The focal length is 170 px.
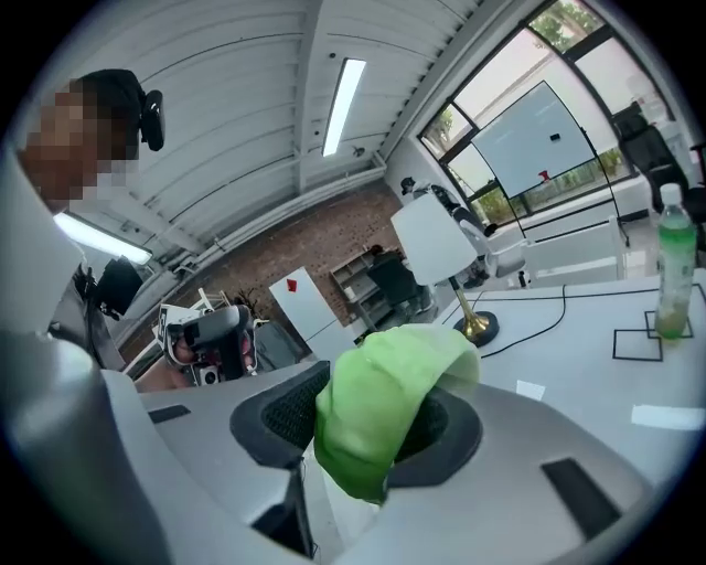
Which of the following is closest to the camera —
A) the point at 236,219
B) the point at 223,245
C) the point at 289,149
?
the point at 289,149

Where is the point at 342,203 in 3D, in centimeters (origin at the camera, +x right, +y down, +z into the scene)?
(-23.2, -156.1, 309.4)

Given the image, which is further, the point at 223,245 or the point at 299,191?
the point at 299,191

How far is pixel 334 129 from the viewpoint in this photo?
4.729 ft

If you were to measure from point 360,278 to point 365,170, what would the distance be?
2.413 m

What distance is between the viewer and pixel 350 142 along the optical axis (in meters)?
2.274

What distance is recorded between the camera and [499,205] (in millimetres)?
2176

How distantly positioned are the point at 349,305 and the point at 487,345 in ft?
8.555

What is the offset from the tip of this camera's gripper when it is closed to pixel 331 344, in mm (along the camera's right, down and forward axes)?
(-297, 768, 2032)

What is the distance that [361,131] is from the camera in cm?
213.5

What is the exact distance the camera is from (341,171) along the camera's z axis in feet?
9.745

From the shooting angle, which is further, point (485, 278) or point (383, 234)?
point (383, 234)

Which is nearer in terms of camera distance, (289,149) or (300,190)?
(289,149)

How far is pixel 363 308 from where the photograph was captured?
274.9cm

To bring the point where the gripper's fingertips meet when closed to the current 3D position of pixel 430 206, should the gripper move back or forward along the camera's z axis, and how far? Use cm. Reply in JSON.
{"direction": "forward", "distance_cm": 20.9}

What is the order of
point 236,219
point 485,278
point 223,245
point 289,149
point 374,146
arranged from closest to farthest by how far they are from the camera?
point 485,278
point 289,149
point 223,245
point 236,219
point 374,146

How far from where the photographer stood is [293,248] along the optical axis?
2.755 m

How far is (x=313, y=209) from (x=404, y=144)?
2.111 metres

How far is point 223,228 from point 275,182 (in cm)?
117.1

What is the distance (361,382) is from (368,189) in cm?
382.8

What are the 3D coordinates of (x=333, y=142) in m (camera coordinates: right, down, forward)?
(-0.246, -1.670, 1.642)

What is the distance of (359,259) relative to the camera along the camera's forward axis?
298.2 cm

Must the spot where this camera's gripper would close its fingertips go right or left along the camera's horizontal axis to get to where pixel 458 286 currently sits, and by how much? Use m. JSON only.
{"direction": "right", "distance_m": 0.263}

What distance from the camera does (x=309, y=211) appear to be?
9.513ft

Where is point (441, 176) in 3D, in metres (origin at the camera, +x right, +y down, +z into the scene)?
(1.539, -1.889, 2.458)

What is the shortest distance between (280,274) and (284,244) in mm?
522

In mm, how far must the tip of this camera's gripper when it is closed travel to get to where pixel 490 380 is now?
346
